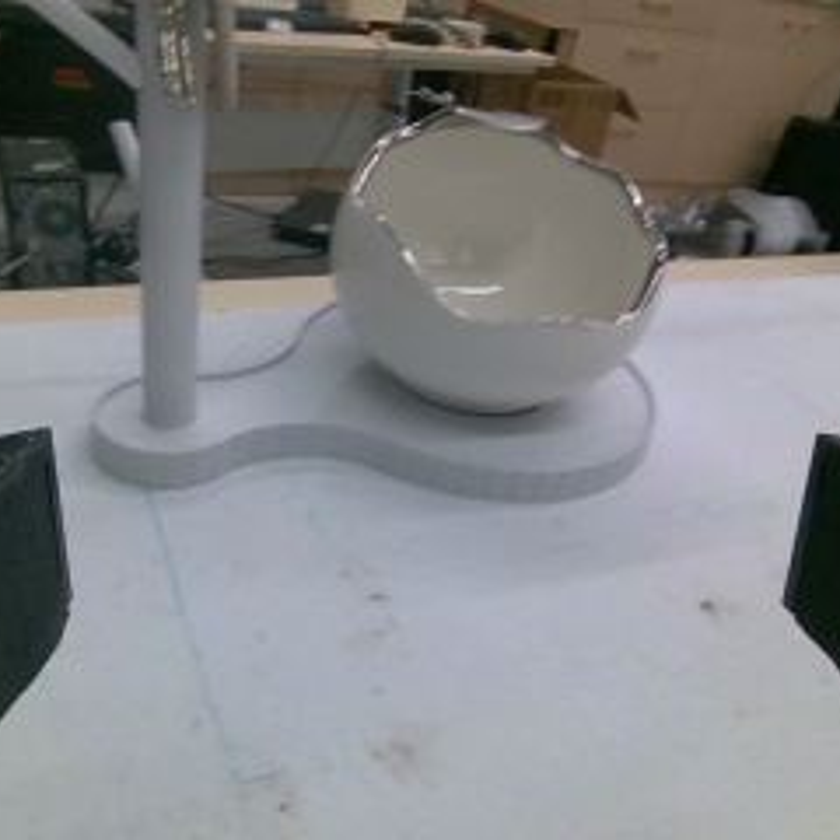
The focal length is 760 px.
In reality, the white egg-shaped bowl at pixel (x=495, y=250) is 13 cm wide.
